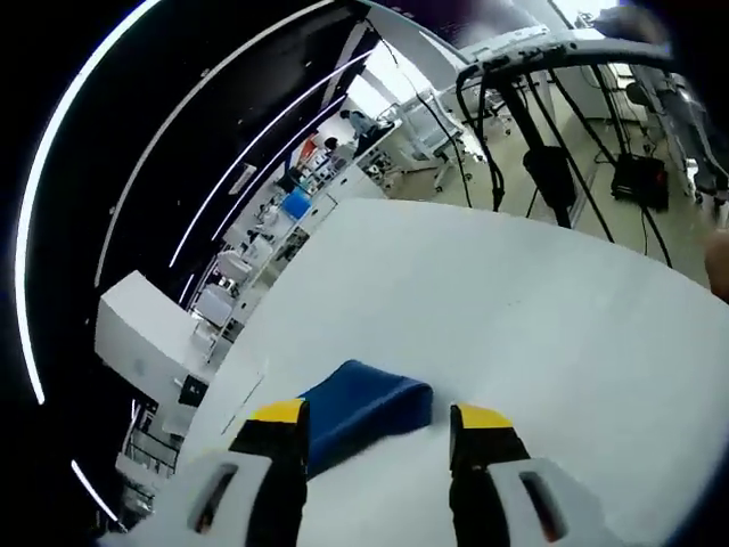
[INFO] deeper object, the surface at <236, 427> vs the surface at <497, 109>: the surface at <497, 109>
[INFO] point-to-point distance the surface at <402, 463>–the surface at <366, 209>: 25 inches
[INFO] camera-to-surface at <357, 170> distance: 83 inches
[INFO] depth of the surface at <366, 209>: 26 inches
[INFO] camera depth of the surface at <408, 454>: 6 inches
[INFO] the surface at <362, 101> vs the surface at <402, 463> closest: the surface at <402, 463>
